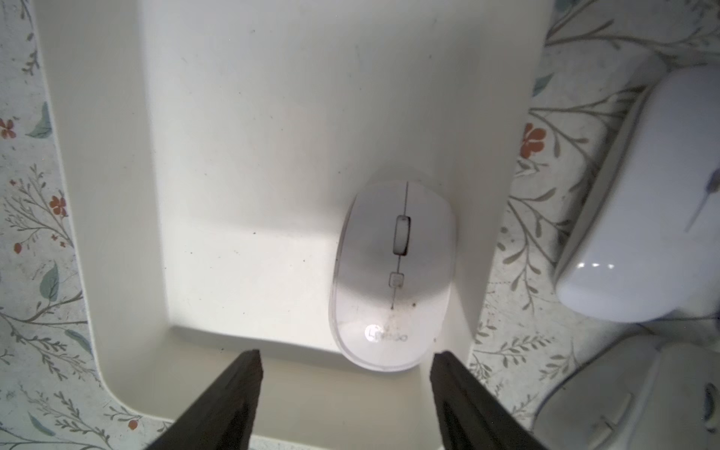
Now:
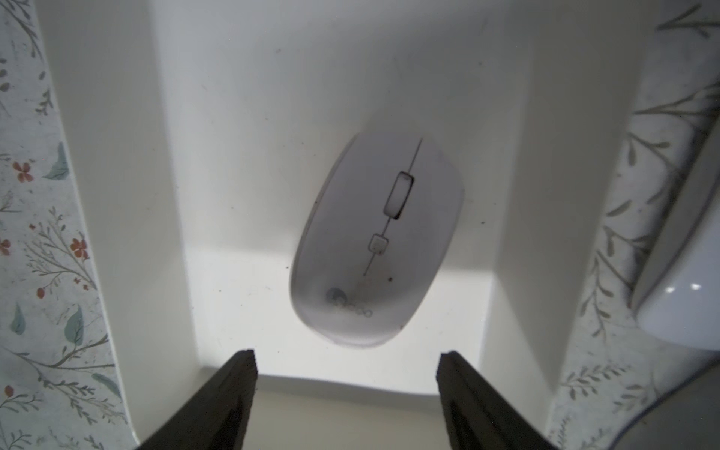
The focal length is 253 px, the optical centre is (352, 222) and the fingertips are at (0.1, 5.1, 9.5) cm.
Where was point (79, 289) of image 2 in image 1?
[56, 246]
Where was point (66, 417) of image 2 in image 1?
[36, 372]
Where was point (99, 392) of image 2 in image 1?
[71, 349]
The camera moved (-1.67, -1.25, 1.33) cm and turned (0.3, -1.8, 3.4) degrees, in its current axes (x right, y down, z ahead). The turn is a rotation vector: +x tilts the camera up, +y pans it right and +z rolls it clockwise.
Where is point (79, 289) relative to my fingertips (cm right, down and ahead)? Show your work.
Match in image 1: (56, 246)
Lens distortion: small, but non-square pixels can throw off triangulation
Estimated depth ~ 16.0 cm
Right of the camera ~ -17.4 cm
Down from the camera ~ 4.0 cm
From the fingertips = (right, down, depth) - fingertips = (-17.4, 4.0, 16.0) - (0.1, 5.1, 9.5) = (-17.5, -1.1, 6.5) cm
Between the fingers? no
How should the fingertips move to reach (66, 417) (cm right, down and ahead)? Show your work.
Match in image 1: (36, 372)
Lens distortion: small, but non-square pixels can throw off triangulation
Estimated depth ~ 19.1 cm
Right of the camera ~ -21.8 cm
Down from the camera ~ 13.8 cm
From the fingertips = (right, down, depth) - fingertips = (-21.8, 13.8, 19.1) - (0.1, 5.1, 9.5) = (-21.9, 8.7, 9.6) cm
Between the fingers? no
